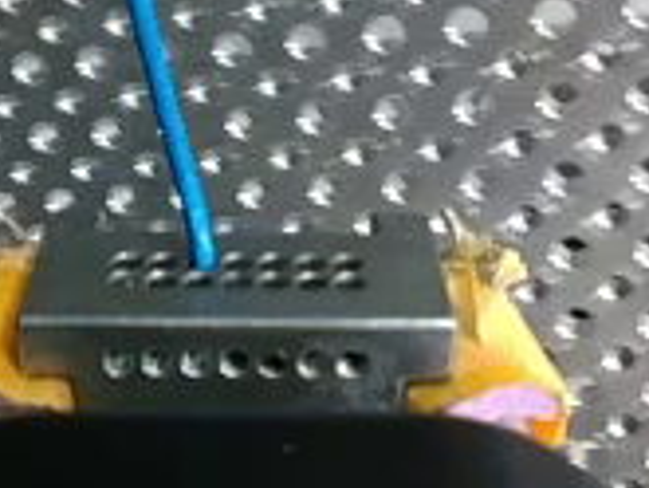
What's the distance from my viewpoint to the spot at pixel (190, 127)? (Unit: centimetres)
31.5 cm.
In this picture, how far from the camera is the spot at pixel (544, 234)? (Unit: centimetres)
Depth: 30.1 cm.
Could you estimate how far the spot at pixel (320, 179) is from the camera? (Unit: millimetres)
The depth is 314 mm.
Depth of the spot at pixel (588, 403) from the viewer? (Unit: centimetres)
31.8 cm from the camera.
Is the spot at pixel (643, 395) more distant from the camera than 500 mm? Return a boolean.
False
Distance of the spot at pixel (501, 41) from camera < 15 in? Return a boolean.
True
